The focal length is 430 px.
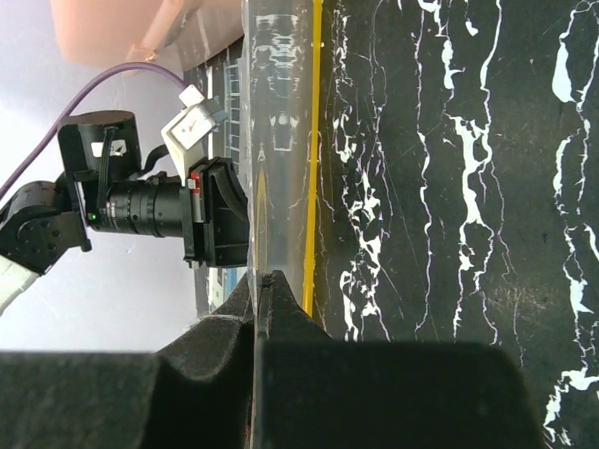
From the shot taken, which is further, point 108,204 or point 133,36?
point 133,36

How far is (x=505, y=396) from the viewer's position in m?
0.031

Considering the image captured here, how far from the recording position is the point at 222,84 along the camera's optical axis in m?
0.619

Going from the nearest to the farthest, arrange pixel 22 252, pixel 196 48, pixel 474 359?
pixel 474 359 < pixel 22 252 < pixel 196 48

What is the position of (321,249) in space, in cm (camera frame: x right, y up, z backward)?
(2.0, -2.4, -40.9)

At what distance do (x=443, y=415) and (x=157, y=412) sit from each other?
2.2cm

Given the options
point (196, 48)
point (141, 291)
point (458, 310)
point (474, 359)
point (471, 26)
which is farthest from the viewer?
point (141, 291)

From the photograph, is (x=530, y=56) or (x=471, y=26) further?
(x=471, y=26)

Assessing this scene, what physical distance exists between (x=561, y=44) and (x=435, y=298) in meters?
0.157

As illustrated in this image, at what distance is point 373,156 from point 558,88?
144 millimetres

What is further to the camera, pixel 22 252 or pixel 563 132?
pixel 22 252

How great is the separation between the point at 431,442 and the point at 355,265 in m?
0.335

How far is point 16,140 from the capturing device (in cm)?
74.2

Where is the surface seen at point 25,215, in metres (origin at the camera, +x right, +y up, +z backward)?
(-0.246, 0.008, -0.378)

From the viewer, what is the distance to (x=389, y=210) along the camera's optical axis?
31.8 cm

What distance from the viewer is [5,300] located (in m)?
0.399

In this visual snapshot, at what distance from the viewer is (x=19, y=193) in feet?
1.343

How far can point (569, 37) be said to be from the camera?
0.647 feet

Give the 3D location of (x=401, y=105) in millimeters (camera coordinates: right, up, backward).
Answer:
(69, 81, -299)

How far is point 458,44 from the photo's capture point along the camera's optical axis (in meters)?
0.252

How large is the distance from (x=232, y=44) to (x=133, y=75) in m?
0.337

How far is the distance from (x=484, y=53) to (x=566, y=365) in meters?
0.165

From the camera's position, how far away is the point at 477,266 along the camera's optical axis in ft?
0.825
